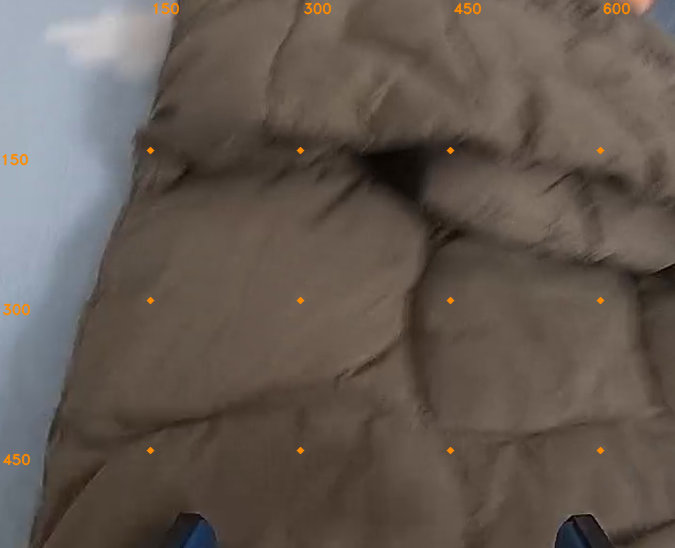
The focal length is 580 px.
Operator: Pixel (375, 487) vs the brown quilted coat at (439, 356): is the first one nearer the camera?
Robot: Yes
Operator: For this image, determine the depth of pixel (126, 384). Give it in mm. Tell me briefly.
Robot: About 141 mm.
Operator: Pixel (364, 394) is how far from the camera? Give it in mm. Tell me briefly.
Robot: 155 mm or so.
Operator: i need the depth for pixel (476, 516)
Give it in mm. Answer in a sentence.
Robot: It's about 138 mm away.
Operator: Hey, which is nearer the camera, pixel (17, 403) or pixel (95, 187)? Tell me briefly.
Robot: Closer: pixel (17, 403)
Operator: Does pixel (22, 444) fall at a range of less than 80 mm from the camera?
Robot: No
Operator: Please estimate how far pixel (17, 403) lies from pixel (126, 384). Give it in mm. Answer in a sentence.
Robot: They're about 51 mm apart.
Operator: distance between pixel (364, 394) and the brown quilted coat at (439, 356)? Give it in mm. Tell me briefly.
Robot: Looks like 29 mm.
